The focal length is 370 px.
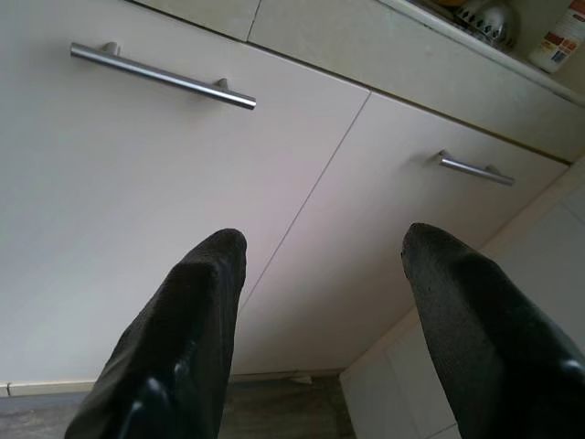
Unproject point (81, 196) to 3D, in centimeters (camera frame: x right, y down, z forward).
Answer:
(-21.9, -1.8, 38.0)

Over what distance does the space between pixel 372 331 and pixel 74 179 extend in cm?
65.7

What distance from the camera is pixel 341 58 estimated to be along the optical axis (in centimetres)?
33.7

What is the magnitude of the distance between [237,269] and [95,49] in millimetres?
255

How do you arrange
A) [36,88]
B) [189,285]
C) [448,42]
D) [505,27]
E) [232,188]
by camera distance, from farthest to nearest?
[505,27] → [232,188] → [448,42] → [36,88] → [189,285]

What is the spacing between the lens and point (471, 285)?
0.223 feet

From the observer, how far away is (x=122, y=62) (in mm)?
271

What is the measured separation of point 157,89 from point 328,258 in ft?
1.14

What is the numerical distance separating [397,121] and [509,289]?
1.204 feet

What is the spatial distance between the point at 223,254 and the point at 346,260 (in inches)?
20.07

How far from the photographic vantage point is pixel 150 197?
1.312 ft

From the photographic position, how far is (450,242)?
0.09 m

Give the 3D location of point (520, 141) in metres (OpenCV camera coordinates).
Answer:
(0.294, -0.093, 0.471)

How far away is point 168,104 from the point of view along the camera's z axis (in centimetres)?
32.9

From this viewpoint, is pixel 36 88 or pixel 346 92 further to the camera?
pixel 346 92

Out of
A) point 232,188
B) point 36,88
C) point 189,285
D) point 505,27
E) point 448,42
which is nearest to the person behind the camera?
point 189,285

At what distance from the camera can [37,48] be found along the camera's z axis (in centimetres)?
27.5

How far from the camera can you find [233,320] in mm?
86

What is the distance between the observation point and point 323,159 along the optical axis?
16.61 inches

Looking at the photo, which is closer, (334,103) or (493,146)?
(334,103)

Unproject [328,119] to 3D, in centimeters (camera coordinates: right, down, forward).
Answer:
(3.8, -9.8, 38.3)

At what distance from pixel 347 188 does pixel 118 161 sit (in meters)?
0.26

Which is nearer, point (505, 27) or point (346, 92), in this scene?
point (346, 92)
